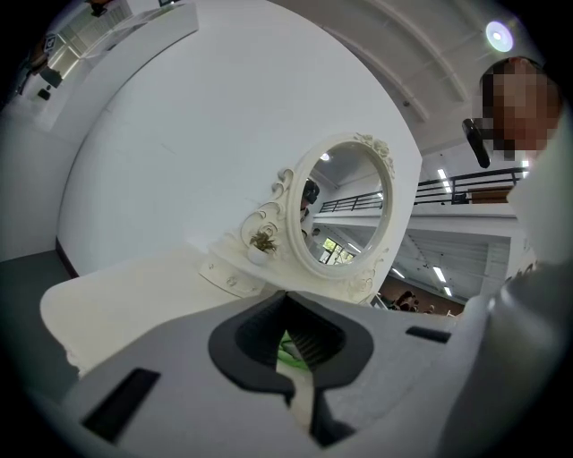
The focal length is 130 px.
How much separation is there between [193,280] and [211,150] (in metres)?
0.442

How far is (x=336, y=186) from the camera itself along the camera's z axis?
57.2cm

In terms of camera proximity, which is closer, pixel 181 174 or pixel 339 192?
pixel 181 174

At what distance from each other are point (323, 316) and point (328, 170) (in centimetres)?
58.4

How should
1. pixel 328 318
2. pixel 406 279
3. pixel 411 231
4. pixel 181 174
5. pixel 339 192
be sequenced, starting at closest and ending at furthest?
pixel 328 318
pixel 181 174
pixel 339 192
pixel 411 231
pixel 406 279

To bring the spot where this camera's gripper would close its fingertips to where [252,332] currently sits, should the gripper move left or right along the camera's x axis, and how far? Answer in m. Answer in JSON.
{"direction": "left", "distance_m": 0.027}

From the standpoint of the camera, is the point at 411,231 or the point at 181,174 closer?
the point at 181,174

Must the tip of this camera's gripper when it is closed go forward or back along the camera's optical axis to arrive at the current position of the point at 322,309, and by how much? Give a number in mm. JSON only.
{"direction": "back", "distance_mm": 35}

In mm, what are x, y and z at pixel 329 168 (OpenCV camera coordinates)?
(192, -255, 546)

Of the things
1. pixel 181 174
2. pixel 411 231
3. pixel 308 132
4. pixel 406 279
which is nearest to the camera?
pixel 181 174

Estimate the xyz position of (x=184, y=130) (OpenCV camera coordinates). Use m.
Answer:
(-0.401, -0.386, 0.393)

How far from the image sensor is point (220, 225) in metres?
0.457

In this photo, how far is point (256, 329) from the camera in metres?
0.069

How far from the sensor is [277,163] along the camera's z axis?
481 mm

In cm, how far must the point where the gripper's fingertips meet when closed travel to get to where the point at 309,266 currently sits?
40.3

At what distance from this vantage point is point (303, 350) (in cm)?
8.2

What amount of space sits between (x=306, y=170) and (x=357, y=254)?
1.481ft

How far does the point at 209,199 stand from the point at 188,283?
0.294 meters

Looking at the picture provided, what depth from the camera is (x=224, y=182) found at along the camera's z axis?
448 millimetres

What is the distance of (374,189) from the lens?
62.0cm

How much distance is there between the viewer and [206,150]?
1.383 feet

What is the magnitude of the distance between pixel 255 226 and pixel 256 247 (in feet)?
0.277

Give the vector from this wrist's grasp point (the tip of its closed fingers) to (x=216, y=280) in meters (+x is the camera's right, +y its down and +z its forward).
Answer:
(-0.186, 0.085, 0.202)

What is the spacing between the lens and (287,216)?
1.515ft

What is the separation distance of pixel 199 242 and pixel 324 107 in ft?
2.584

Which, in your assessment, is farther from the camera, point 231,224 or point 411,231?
point 411,231

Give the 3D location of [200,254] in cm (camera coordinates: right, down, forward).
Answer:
(-29.6, 9.6, 41.7)
